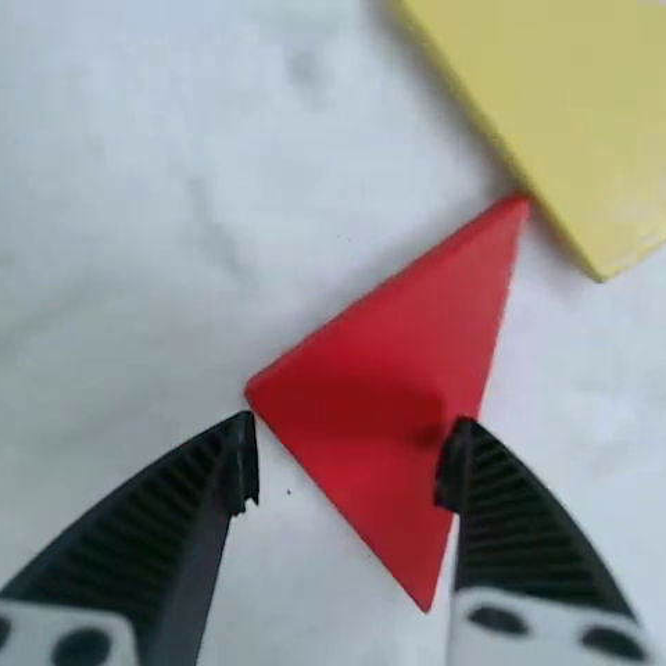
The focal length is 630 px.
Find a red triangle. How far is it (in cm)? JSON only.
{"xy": [362, 401], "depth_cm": 12.9}
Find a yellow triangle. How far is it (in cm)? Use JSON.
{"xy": [597, 96], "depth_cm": 11.0}
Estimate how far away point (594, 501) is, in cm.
14.2
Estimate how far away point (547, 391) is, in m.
0.134
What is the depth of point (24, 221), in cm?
13.6
